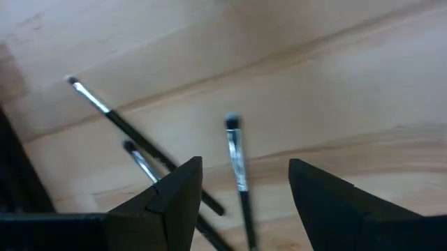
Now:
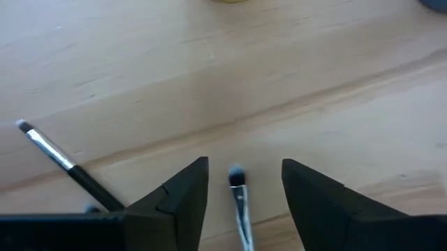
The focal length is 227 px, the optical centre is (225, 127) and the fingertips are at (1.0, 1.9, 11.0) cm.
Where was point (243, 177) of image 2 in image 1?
[238, 122]
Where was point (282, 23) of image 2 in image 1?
out of view
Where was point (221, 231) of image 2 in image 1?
[220, 163]
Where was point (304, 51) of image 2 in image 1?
out of view
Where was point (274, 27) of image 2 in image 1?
out of view
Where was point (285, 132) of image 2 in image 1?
[280, 82]
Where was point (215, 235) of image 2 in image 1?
[214, 166]
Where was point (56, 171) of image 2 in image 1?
[97, 114]
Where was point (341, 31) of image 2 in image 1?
out of view
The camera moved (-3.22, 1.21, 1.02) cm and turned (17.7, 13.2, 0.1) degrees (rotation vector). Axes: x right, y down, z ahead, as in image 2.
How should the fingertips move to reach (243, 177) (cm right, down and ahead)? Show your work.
In image 1: (238, 122)
Lens distortion: small
With the camera's turn undone = (238, 122) rotated by (-17.7, -13.2, -0.1) degrees = (184, 195)
Disparity in x = 184 - 243 = -59 px
Pixels from centre = 184 - 225 = -41 px
Depth = (focal length * move right - pixels from centre * move ahead) / disparity = (227 * (-3.22) - (-41) * 1.02) / (-59) = (-730.94 - (-41.82)) / (-59) = -689.12 / (-59) = 11.7 cm
Right of the camera = (x - centre x) * depth / focal length = (243 - 225) * 11.7 / 227 = 0.9 cm
Down from the camera = (y - centre y) * depth / focal length = (177 - 127) * 11.7 / 227 = 2.6 cm
From the fingertips = (right, down, depth) - fingertips = (0.9, 2.6, 11.7) - (1.0, 1.9, 11.0) = (-0.1, 0.7, 0.7) cm
Would closing now pinch that exact spot? yes
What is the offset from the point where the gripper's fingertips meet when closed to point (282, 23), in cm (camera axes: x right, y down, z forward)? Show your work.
In image 1: out of view, so can't triangulate
Depth by eye ≈ 12.4 cm
Right of the camera = (x - centre x) * depth / focal length = (282 - 225) * 12.4 / 227 = 3.1 cm
Down from the camera = (y - centre y) * depth / focal length = (23 - 127) * 12.4 / 227 = -5.7 cm
From the fingertips = (right, down, depth) - fingertips = (3.1, -5.7, 12.4) - (1.0, 1.9, 11.0) = (2.1, -7.6, 1.4) cm
Would closing now pinch that exact spot? no
